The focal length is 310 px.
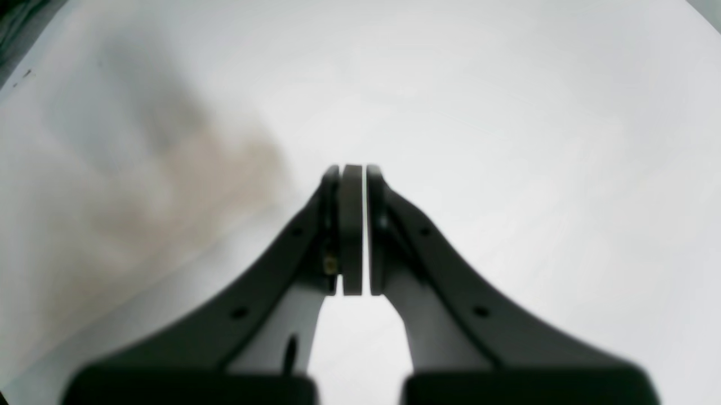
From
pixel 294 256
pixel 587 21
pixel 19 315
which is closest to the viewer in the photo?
pixel 294 256

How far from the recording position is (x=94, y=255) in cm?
22.1

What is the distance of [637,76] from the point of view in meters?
0.276

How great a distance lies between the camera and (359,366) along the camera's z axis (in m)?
0.208

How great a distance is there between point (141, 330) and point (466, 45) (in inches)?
13.51

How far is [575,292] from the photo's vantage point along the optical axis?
0.740ft

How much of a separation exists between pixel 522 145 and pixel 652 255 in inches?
5.03

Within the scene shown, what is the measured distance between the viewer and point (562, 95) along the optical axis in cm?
26.8

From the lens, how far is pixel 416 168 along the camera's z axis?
0.246 m

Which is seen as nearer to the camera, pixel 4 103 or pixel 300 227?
pixel 300 227

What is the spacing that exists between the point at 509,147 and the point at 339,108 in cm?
14.4

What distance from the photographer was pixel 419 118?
0.258m

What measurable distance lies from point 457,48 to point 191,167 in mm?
248

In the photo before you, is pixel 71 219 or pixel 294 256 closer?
pixel 294 256

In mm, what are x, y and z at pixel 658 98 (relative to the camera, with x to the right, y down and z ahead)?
(267, -94, 271)

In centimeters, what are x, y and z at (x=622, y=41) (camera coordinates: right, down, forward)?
(24.7, -15.3, 28.6)

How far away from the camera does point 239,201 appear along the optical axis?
0.235 metres

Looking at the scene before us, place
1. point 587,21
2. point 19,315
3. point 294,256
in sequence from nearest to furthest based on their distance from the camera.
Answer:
point 294,256, point 19,315, point 587,21

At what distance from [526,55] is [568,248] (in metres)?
0.174

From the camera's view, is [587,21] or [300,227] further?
[587,21]

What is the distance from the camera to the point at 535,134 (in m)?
0.258

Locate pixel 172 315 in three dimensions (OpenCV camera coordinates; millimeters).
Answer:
(-130, 78, 213)

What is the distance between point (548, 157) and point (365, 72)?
0.169 metres
